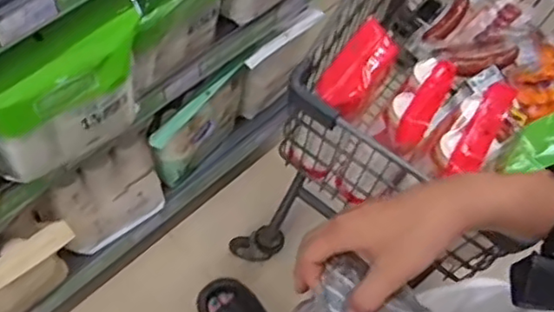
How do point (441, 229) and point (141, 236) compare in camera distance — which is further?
point (141, 236)

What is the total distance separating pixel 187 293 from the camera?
4.315 ft

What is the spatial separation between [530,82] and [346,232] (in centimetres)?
81.0

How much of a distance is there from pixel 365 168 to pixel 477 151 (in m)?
0.141

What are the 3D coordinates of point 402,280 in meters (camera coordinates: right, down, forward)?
(0.078, 0.079, 0.398)

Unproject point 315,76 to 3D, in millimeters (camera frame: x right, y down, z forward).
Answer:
(53, -112, 908)

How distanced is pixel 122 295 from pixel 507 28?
3.071ft

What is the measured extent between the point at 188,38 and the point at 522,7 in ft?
2.037

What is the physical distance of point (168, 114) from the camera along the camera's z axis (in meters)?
1.120

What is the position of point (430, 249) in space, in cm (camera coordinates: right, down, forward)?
(9.5, 5.9, 39.6)

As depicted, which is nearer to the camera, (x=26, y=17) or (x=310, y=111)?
(x=26, y=17)

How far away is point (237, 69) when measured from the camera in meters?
1.171

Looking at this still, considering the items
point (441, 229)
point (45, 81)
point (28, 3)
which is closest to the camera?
point (441, 229)

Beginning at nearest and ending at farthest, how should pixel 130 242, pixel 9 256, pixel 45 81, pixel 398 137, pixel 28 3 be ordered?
pixel 28 3 < pixel 45 81 < pixel 398 137 < pixel 9 256 < pixel 130 242

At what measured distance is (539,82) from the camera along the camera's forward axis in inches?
43.80

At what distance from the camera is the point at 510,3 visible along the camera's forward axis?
46.83 inches

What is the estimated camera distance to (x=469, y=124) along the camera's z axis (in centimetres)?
82.8

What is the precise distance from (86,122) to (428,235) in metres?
0.565

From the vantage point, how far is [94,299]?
1332 mm

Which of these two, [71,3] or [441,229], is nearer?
[441,229]

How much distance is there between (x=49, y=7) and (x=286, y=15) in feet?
1.962

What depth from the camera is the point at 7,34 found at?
64.7cm

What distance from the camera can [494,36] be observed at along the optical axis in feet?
3.759
